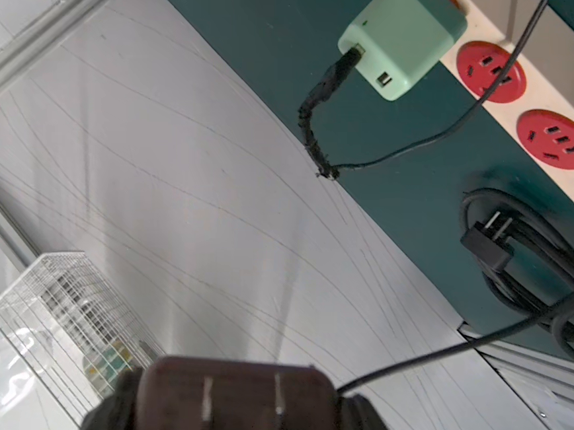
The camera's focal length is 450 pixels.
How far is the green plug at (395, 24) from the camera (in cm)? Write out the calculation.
True size ≈ 4.1 cm
Edge pixels: (371, 0), (435, 64)
Size in pixels = √((435 − 371)² + (64 − 0)²) = 91 px
Depth = focal length × true size ÷ size in pixels = 450 × 4.1 ÷ 91 = 20.3 cm
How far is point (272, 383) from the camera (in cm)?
8.5
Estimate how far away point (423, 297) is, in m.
0.649
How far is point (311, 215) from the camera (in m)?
0.664
